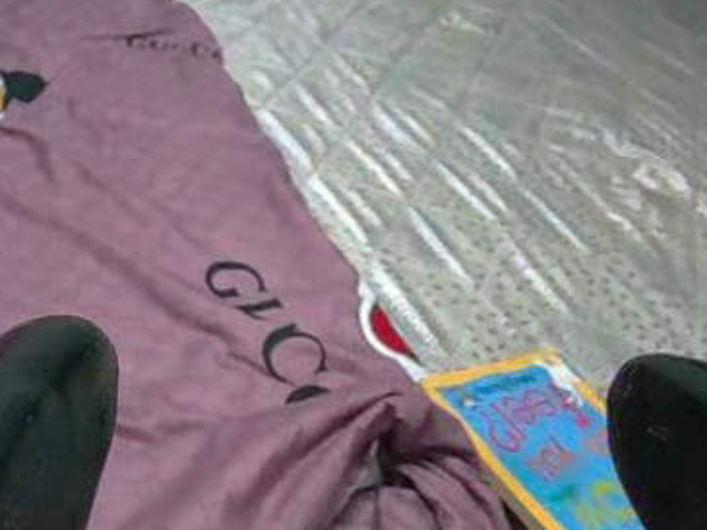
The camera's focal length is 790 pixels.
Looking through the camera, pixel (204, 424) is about 47.8 cm away.
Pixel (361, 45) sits 102.5 cm from the camera.
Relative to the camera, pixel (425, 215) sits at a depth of 75.4 cm.
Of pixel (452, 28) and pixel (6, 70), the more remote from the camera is pixel (452, 28).
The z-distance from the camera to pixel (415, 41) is 107.2 cm.
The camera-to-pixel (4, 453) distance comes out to 6.6 cm.
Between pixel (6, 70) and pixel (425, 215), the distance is 42.9 cm.
